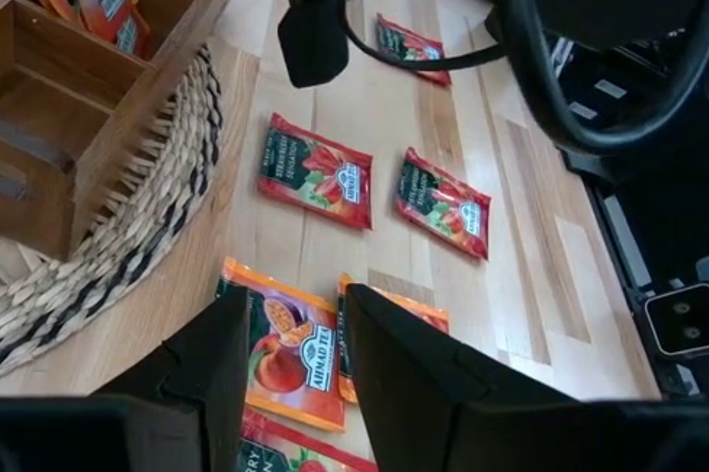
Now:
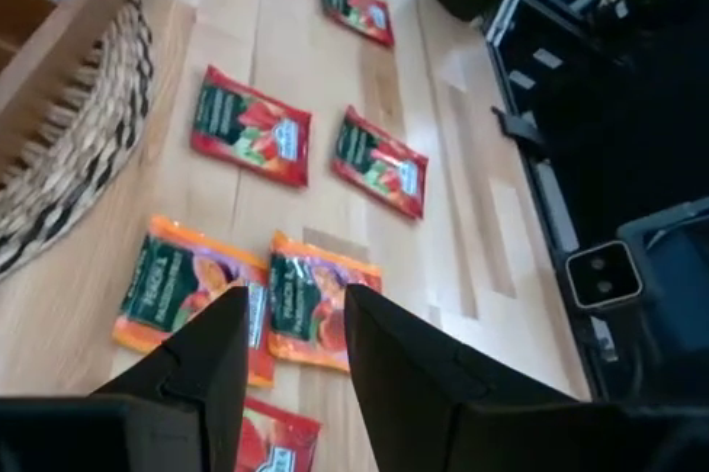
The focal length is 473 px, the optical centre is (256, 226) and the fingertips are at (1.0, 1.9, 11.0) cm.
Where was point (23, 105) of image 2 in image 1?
[113, 159]
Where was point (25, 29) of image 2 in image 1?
[115, 91]
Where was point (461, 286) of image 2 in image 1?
[531, 330]
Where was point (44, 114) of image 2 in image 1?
[126, 165]
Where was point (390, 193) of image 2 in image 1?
[453, 234]
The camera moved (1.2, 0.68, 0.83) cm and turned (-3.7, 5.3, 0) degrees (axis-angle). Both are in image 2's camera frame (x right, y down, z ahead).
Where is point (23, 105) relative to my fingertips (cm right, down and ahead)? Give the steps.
Match in image 1: (113, 159)
Lens distortion: small
With the camera's turn undone = (113, 159) rotated by (3.7, -5.3, 0) degrees = (62, 125)
Disparity in x = 62 − 23 = 39 px
Pixels from centre = 62 − 256 = -194 px
Depth = (focal length × move right − pixels from centre × move ahead) ÷ disparity = (473 × 1.2 − (-194) × 0.83) ÷ 39 = (567.6 − (-161.02)) ÷ 39 = 728.62 ÷ 39 = 18.7 cm
Right of the camera = (x − centre x) × depth ÷ focal length = (23 − 256) × 18.7 ÷ 473 = -9.2 cm
Down from the camera = (y − centre y) × depth ÷ focal length = (105 − 226) × 18.7 ÷ 473 = -4.8 cm
From the fingertips = (right, down, depth) − fingertips = (-9.2, -4.8, 18.7) − (1.0, 1.9, 11.0) = (-10.2, -6.7, 7.7) cm
Would closing now pinch that exact spot? no
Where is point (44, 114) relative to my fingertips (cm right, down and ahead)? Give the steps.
Match in image 1: (126, 165)
Lens distortion: small
With the camera's turn undone = (126, 165) rotated by (3.7, -5.3, 0) degrees = (76, 131)
Disparity in x = 76 − 44 = 32 px
Pixels from centre = 76 − 256 = -180 px
Depth = (focal length × move right − pixels from centre × move ahead) ÷ disparity = (473 × 1.2 − (-180) × 0.83) ÷ 32 = (567.6 − (-149.4)) ÷ 32 = 717 ÷ 32 = 22.4 cm
Right of the camera ≈ -10.2 cm
Down from the camera ≈ -5.4 cm
From the fingertips = (right, down, depth) − fingertips = (-10.2, -5.4, 22.4) − (1.0, 1.9, 11.0) = (-11.2, -7.3, 11.4) cm
Would closing now pinch that exact spot? no
